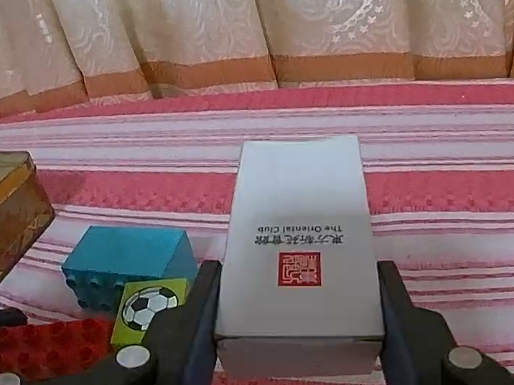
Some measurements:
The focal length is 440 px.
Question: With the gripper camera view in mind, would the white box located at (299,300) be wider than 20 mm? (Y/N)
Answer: Y

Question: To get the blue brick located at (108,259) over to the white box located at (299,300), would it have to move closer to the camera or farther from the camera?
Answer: closer

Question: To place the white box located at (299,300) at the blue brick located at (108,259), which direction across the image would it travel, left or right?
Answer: left

